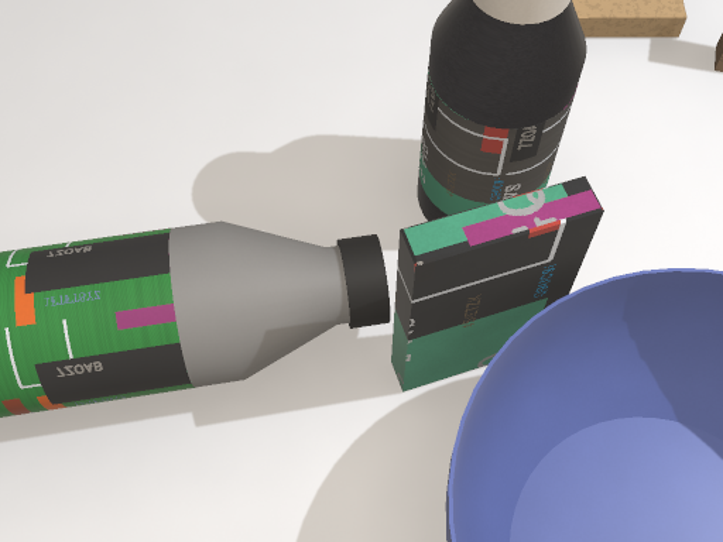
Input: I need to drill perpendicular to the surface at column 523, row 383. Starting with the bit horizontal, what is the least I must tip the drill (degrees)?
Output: 21°
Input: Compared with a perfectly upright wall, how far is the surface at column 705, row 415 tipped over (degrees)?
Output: 44°
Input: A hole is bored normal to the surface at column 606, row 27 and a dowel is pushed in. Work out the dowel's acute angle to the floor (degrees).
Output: 0°
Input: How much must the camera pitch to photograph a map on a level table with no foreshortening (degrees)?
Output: 29°
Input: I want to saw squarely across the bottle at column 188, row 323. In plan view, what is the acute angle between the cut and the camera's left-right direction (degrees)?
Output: 81°
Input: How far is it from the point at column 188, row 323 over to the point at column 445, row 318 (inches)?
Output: 3 inches
